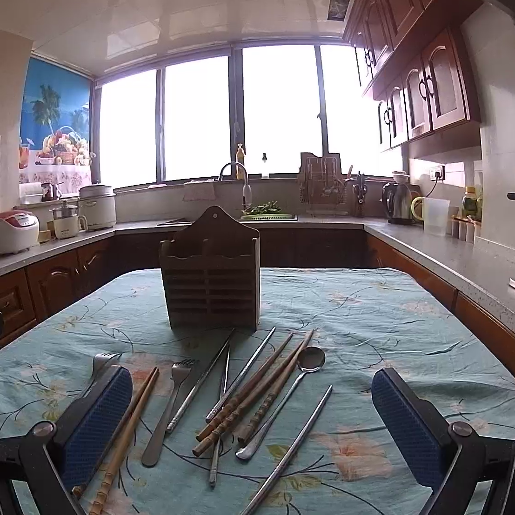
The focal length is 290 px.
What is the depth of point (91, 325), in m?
0.45
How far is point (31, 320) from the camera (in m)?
0.96
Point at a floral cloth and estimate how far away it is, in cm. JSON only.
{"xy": [346, 498], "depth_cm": 15.9}
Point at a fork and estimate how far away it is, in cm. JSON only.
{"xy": [181, 369], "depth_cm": 33.3}
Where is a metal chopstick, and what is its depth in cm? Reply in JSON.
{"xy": [274, 477], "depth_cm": 18.5}
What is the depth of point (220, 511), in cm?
15.7
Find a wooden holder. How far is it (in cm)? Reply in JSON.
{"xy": [210, 264], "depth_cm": 41.3}
